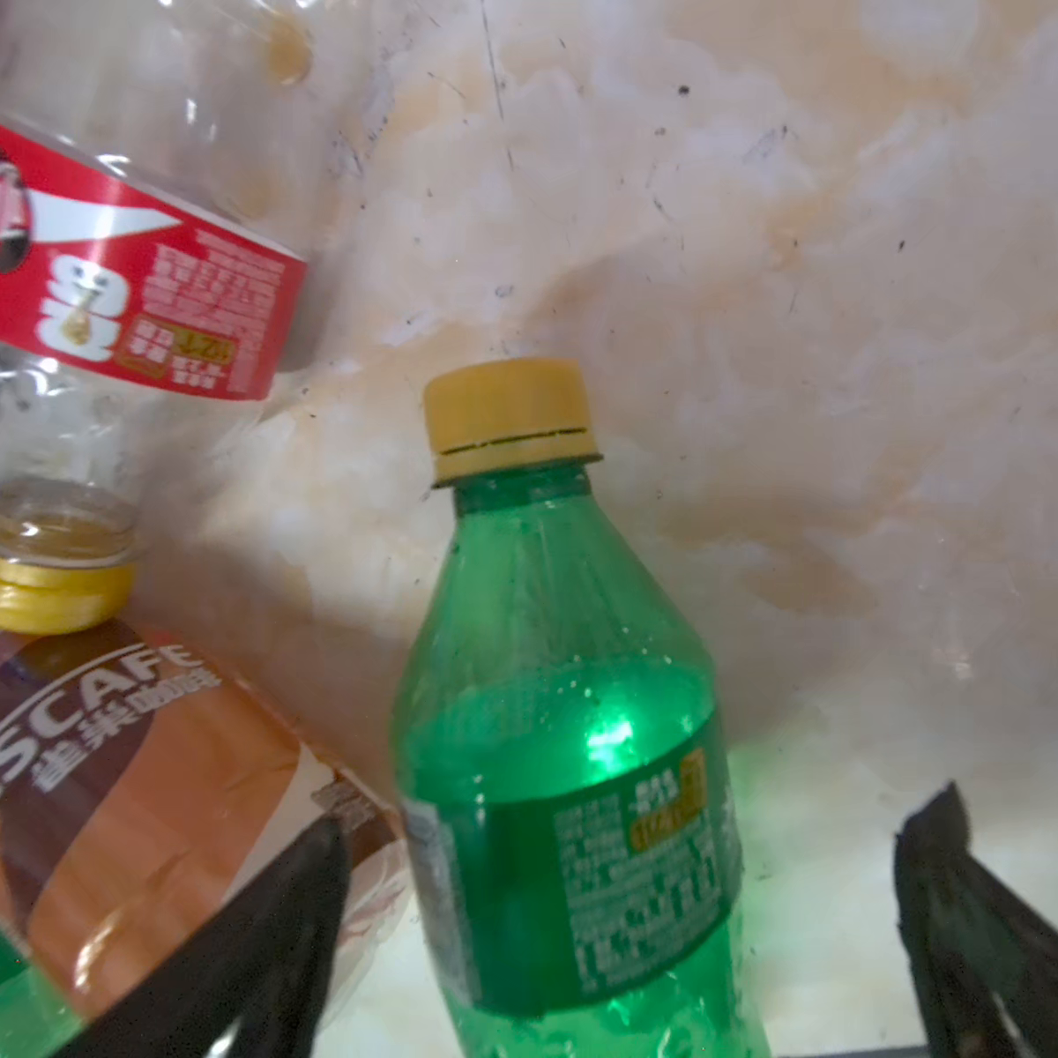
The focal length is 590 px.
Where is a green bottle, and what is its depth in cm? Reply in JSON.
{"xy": [574, 846], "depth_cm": 9.2}
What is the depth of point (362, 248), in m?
0.150
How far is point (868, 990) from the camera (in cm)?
14.2
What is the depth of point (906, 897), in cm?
9.2
